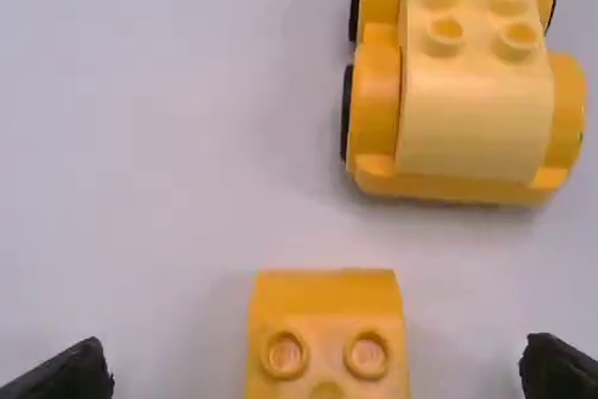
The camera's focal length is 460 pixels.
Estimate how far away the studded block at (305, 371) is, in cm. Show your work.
Actual size ~ 3.1 cm
Edge pixels: (246, 371), (407, 371)
Size in the image = 407 - 246 = 161 px
Distance from the camera = focal length * actual size / size in the image = 460 * 3.1 / 161 = 8.9 cm
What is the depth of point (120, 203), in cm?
13.4
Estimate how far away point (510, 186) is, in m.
0.112
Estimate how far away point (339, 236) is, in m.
0.127
